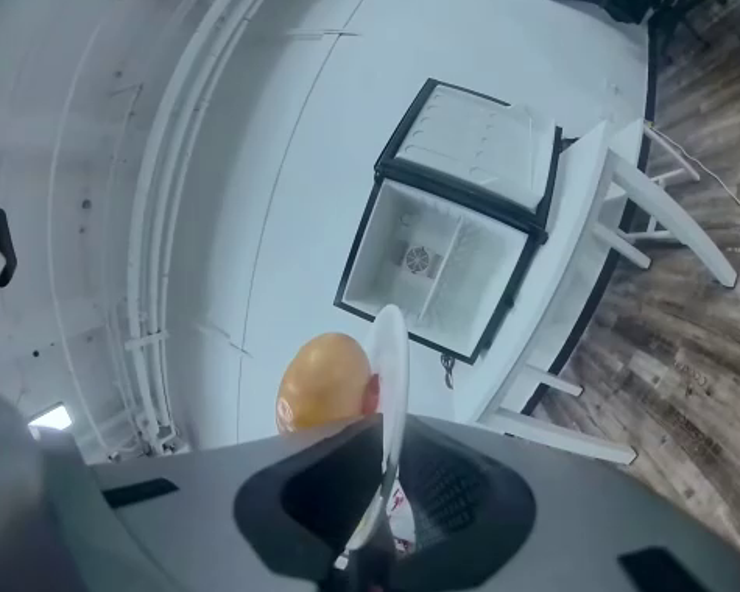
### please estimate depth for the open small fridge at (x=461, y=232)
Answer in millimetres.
699 mm.

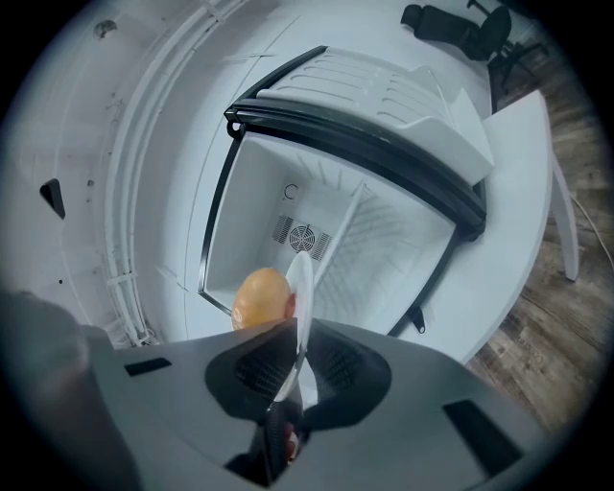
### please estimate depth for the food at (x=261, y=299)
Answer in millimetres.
139 mm.

